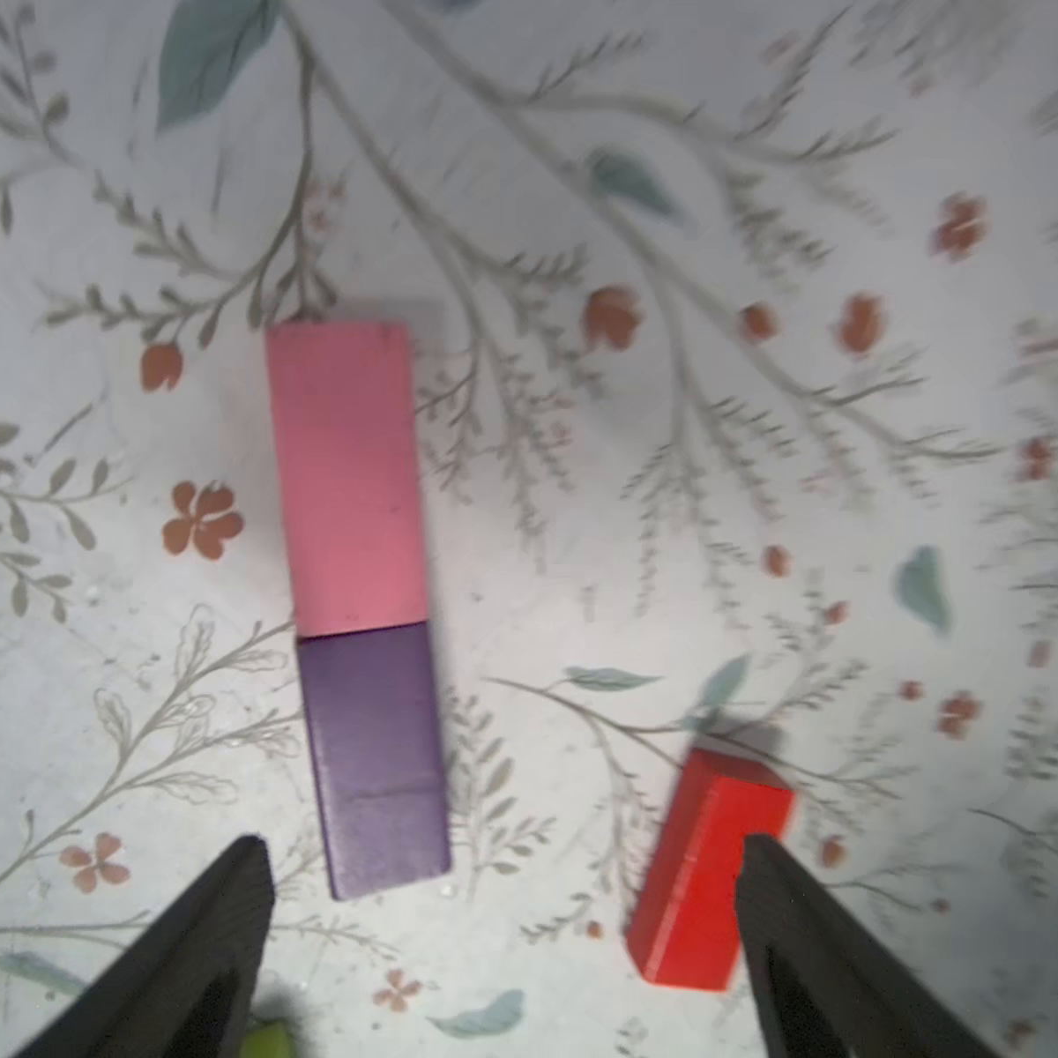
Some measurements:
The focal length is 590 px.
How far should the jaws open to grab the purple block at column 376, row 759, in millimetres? roughly 29 millimetres
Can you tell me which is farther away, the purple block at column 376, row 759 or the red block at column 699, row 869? The red block is the farther one.
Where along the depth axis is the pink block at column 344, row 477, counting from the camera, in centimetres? Roughly 12.1 centimetres from the viewpoint.
